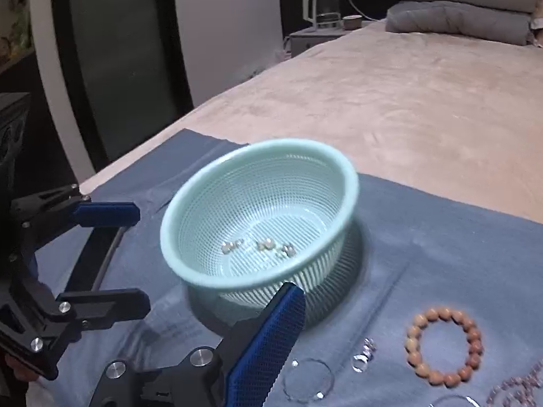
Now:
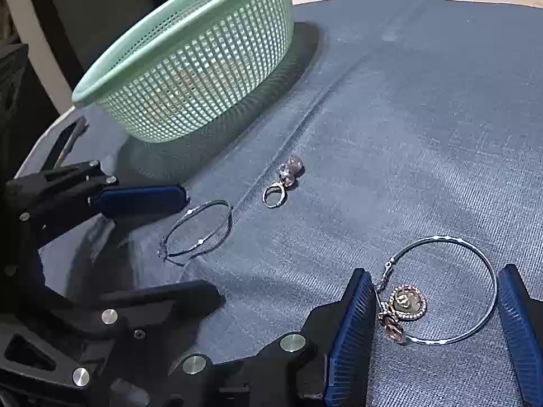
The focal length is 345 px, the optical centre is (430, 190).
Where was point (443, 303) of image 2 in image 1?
out of view
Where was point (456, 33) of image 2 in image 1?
[464, 246]
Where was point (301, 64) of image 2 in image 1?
[357, 256]
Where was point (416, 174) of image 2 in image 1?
[444, 362]
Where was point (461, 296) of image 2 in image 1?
out of view
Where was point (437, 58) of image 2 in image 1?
[452, 273]
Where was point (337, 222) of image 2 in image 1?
[404, 387]
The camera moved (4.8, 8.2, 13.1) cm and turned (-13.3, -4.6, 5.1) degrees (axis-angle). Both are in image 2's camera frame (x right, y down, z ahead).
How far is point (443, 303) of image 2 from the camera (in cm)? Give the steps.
In image 1: out of view, so can't triangulate
Estimated depth: about 10.7 cm
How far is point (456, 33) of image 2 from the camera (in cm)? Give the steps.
In image 1: (464, 246)
Lens distortion: too large to triangulate
Estimated depth: about 22.5 cm
